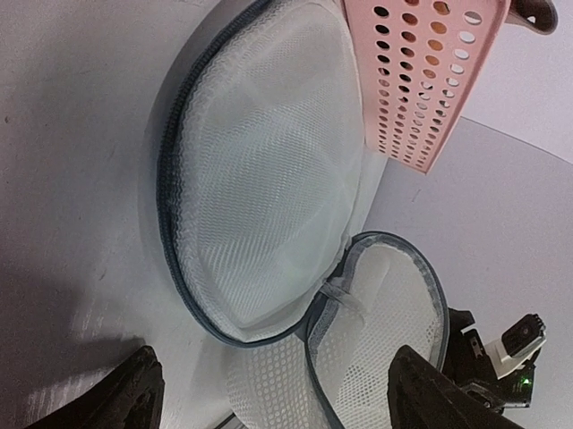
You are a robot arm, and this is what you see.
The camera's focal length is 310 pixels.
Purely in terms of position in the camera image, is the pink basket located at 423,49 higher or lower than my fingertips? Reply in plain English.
The pink basket located at 423,49 is higher in the camera image.
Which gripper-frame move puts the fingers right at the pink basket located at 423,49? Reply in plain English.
Looks like 8.2 centimetres to the right, 10.8 centimetres up and 10.6 centimetres forward.
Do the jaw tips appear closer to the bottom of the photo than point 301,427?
No.
